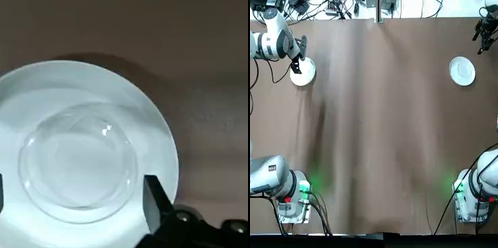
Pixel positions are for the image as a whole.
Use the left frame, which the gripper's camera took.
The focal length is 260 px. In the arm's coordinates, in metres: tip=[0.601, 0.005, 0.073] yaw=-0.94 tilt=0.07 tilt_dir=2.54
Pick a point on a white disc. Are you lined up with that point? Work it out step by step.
White disc: at (67, 156)
Spot straight below the gripper: (85, 142)
Error right in the image ≈ -0.017 m
Error up in the image ≈ -0.013 m
Image right, in the arm's axes = (cos(yaw), sin(yaw)) = (cos(-0.94), sin(-0.94)) = (0.590, -0.808)
Image up, in the arm's axes = (-sin(yaw), cos(yaw)) = (0.808, 0.590)
Move = error right * image right + error up * image up = -0.017 * (0.590, -0.808) + (-0.013) * (0.808, 0.590) = (-0.021, 0.006) m
Target = tip + move = (0.601, 0.005) + (-0.021, 0.006) = (0.580, 0.011) m
Length of the move = sqrt((-0.021)^2 + 0.006^2) = 0.022 m
Lined up (within 0.02 m)? 0.022 >= 0.02, so no
